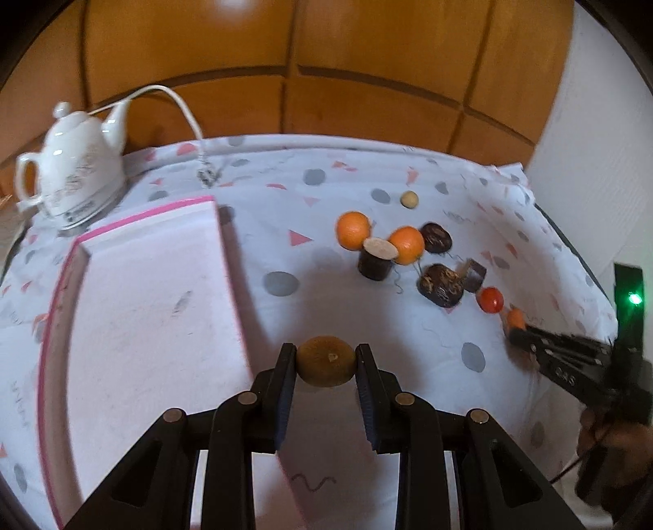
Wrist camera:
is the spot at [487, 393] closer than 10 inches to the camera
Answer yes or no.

Yes

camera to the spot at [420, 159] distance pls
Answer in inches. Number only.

18.4

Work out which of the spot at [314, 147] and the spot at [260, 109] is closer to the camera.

spot at [260, 109]

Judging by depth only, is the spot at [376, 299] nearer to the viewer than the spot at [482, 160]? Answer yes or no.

Yes

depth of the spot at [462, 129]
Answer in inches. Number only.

17.6

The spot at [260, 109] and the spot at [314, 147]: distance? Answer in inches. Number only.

4.8

